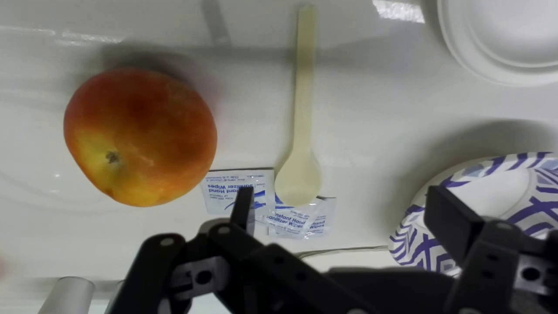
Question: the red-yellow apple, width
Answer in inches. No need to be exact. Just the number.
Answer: 3

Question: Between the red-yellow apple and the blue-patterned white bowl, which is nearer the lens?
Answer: red-yellow apple

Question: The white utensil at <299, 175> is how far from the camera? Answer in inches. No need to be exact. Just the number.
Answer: 10

